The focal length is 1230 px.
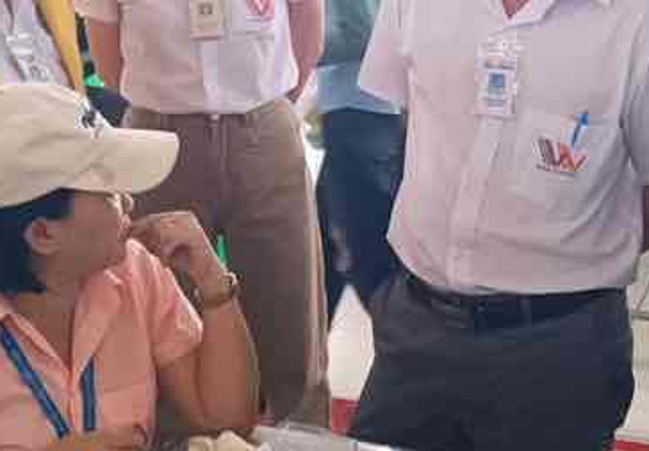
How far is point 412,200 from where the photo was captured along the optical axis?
78.8 inches

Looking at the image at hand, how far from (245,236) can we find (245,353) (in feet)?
3.09

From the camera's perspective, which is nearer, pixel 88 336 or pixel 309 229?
pixel 88 336

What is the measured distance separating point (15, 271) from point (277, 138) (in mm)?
1186

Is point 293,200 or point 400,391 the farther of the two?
point 293,200

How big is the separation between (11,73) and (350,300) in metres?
1.96

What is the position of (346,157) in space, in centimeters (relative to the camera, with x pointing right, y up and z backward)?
(6, 17, -318)

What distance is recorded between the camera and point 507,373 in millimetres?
1914

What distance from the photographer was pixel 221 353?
6.17 ft

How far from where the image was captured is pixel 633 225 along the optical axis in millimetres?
1920

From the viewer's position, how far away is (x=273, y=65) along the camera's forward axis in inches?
109

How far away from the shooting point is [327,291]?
3.50 meters

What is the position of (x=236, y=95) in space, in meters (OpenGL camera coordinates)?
(-0.19, 0.29, -2.72)

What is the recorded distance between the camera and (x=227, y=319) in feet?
6.16

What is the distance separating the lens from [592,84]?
5.94 feet

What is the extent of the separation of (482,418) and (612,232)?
36 centimetres

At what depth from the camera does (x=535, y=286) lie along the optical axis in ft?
6.20

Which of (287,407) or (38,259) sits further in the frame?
(287,407)

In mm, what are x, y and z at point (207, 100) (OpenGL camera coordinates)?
(-252, 271, -2694)

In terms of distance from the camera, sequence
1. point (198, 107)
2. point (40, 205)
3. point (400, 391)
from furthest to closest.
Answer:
point (198, 107) → point (400, 391) → point (40, 205)

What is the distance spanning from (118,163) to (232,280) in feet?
1.04

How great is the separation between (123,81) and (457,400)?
1214mm

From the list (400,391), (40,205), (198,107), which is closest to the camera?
(40,205)
